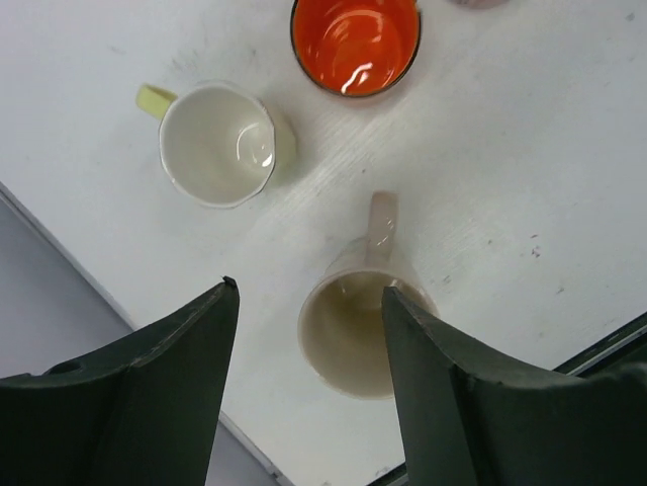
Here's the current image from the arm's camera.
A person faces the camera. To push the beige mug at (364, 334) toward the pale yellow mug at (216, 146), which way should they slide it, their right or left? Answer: right
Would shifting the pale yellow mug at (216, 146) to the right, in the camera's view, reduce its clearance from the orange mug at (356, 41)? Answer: yes
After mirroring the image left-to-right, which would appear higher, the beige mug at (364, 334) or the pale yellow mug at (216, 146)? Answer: the pale yellow mug
